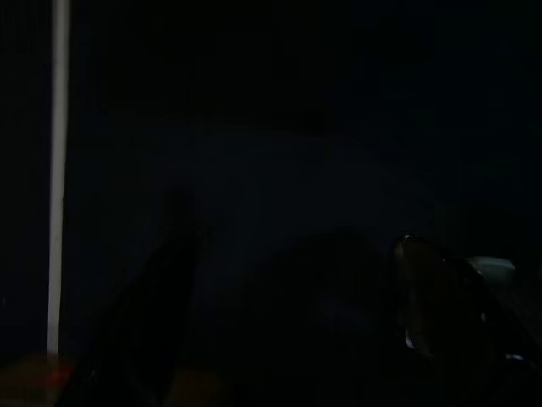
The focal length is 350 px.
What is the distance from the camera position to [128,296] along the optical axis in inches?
2.63

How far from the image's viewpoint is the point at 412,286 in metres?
0.096

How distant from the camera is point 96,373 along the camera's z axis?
6.3 centimetres

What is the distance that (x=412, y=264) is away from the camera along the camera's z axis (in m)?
0.098

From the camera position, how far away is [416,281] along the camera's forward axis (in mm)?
95

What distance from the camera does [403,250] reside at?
0.338ft

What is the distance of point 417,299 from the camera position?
0.309 feet
